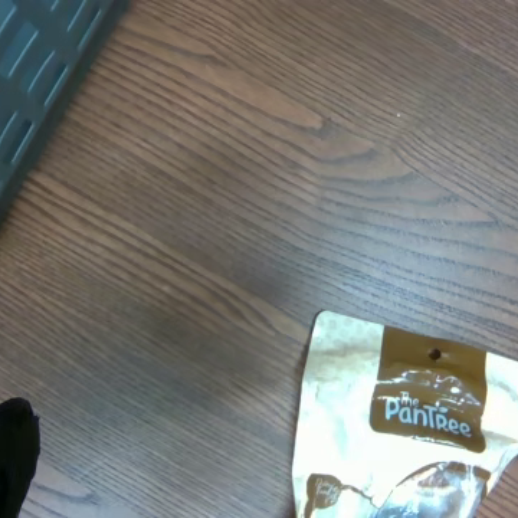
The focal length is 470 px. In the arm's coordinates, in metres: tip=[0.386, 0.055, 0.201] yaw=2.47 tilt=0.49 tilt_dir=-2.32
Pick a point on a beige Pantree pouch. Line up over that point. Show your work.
Beige Pantree pouch: pixel (420, 405)
Going straight down, the gripper lands at: (260, 322)
Offset right in the picture ≈ 0.097 m
Offset up in the picture ≈ -0.047 m
Picture right, in the arm's axes = (cos(yaw), sin(yaw)) = (cos(2.47), sin(2.47)) = (-0.783, 0.622)
Picture up, in the arm's axes = (-sin(yaw), cos(yaw)) = (-0.622, -0.783)
Move = offset right × picture right + offset up × picture up = 0.097 × (-0.783, 0.622) + (-0.047) × (-0.622, -0.783) = (-0.047, 0.097) m
New position = tip + move = (0.386, 0.055) + (-0.047, 0.097) = (0.339, 0.152) m
Distance to move = √((-0.047)² + 0.097²) = 0.108 m
Lined up already (within 0.02 m)? 0.108 ≥ 0.02, so no
